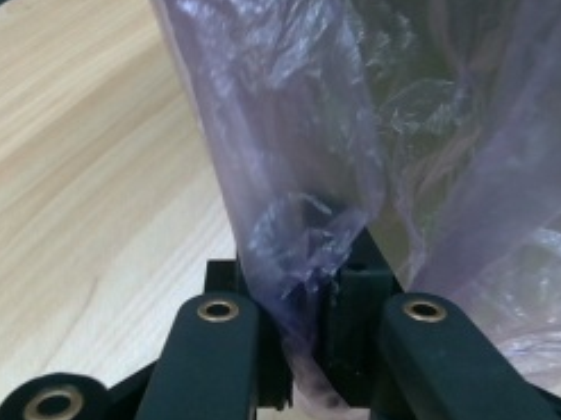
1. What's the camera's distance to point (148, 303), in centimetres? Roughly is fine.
20 cm.
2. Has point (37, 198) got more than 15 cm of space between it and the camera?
Yes.
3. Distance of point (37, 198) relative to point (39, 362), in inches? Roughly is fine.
4 in.
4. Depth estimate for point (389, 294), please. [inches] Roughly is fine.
3 in.
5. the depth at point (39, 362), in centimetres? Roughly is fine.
19 cm.
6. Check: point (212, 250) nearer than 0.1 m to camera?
No.
